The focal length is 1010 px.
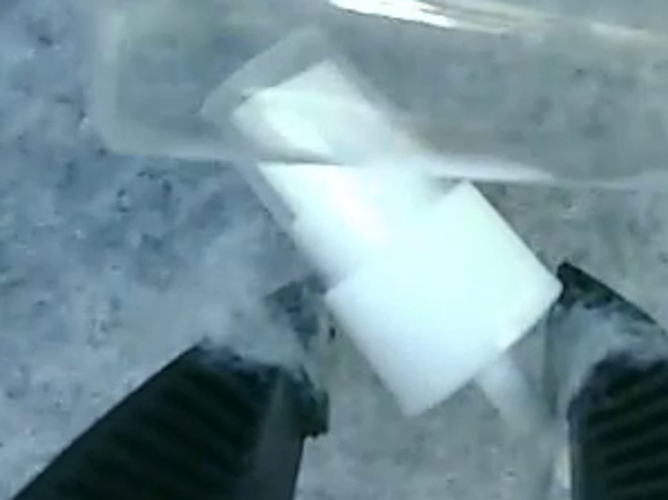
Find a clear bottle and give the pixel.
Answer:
(573,50)

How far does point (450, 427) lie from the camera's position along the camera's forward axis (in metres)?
0.168

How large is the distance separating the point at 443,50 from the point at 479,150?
0.054 feet

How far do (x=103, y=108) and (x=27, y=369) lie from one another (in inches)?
1.92

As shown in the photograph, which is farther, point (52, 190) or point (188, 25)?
point (52, 190)

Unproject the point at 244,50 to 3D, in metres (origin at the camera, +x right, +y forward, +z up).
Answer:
(-0.010, 0.114, 0.023)

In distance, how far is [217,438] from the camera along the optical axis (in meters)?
0.105

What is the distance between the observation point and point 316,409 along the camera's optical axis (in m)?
0.117

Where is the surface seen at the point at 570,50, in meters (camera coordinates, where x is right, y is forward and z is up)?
(0.028, 0.116, 0.024)

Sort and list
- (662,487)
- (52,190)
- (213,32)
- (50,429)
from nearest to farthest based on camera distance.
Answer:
1. (662,487)
2. (213,32)
3. (52,190)
4. (50,429)

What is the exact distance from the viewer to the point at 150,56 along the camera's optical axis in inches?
4.80

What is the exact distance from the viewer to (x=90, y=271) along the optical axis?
0.145 meters

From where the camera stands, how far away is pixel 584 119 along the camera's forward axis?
124 mm

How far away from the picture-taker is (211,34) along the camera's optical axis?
0.377 feet

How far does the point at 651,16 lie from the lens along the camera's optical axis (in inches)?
4.48

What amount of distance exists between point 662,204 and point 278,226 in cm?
5.4

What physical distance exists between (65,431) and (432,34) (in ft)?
0.302

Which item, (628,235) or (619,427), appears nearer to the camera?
(619,427)
